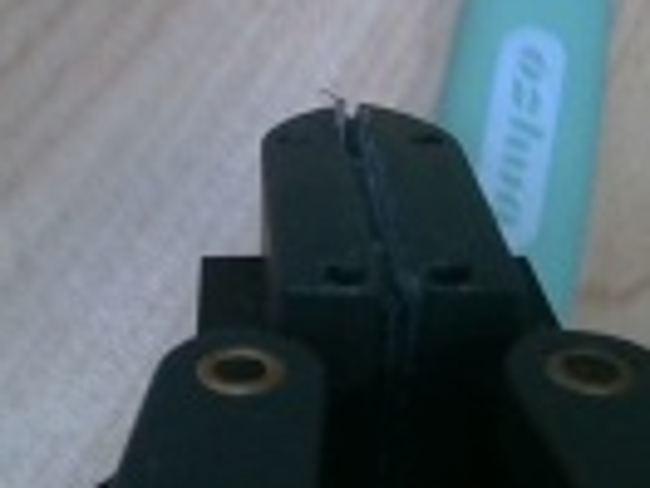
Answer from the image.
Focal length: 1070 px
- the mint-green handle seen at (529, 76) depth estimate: 11.5 cm
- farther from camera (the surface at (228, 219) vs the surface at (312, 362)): the surface at (228, 219)
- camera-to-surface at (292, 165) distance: 9.3 cm
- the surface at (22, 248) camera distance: 11.9 cm
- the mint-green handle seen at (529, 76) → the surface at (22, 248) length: 5.9 cm
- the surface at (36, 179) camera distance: 12.0 cm
